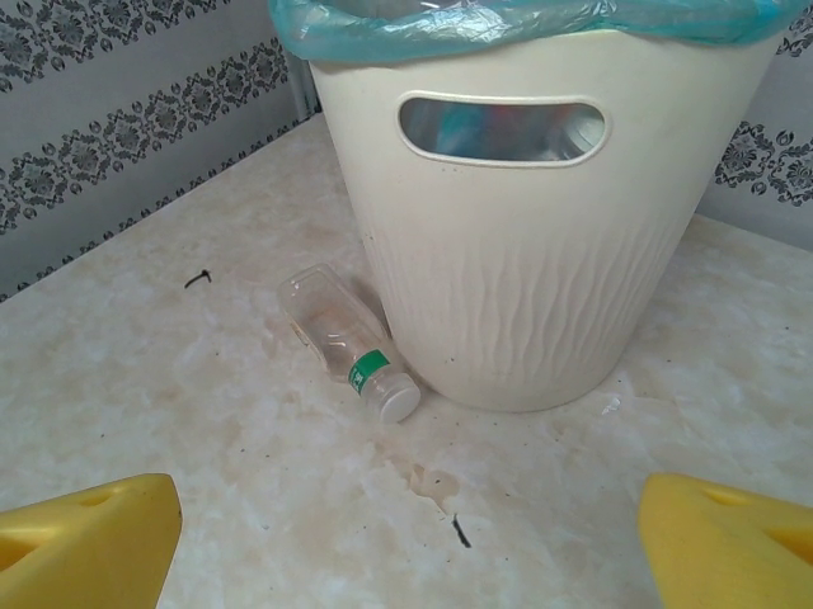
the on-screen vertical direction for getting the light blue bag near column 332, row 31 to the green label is down
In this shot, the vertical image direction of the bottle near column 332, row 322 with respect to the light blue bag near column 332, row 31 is down.
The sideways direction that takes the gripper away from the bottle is right.
